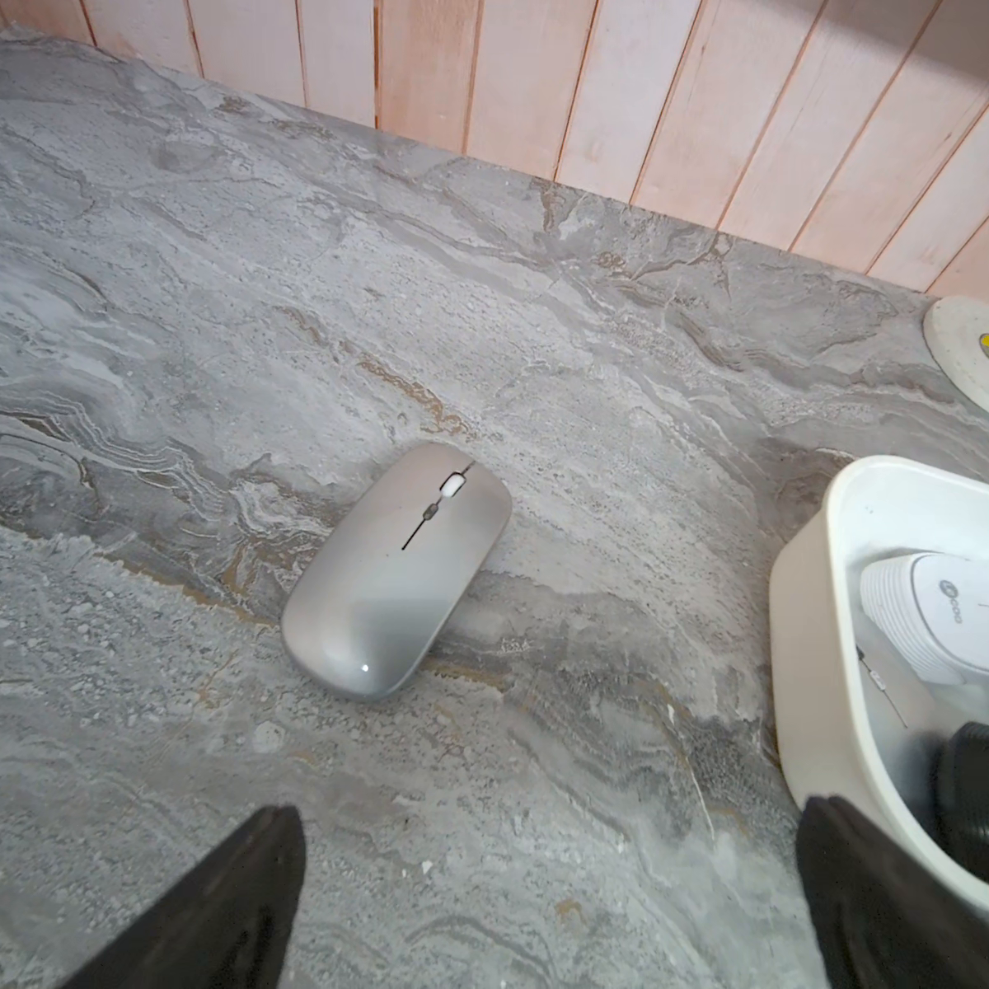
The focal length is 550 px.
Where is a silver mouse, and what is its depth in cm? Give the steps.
Pixel: (394, 570)
Edges: (319, 682), (469, 456)
Size in pixels = √((469 − 319)² + (682 − 456)²) = 271 px
True size ≈ 10.4 cm
Depth = focal length × true size / size in pixels = 550 × 10.4 / 271 = 21.1 cm
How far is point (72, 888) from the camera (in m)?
0.164
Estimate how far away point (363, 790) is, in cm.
19.4
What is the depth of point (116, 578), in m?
0.208
